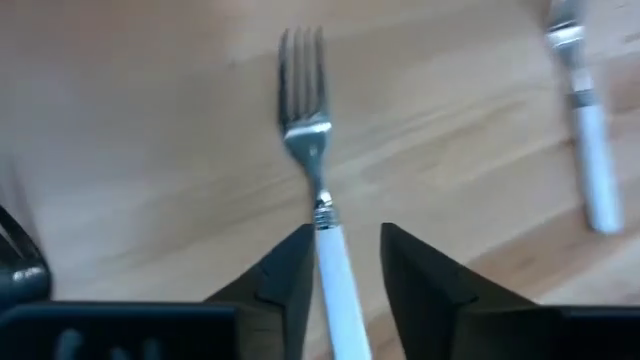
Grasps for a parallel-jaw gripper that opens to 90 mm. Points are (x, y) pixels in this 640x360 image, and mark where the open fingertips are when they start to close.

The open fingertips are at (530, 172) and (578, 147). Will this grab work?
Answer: No

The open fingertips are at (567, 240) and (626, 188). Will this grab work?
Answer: Yes

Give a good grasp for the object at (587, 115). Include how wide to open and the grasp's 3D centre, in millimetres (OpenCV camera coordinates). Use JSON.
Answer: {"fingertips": [[566, 180], [611, 157]], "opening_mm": 44, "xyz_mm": [175, -9, 210]}

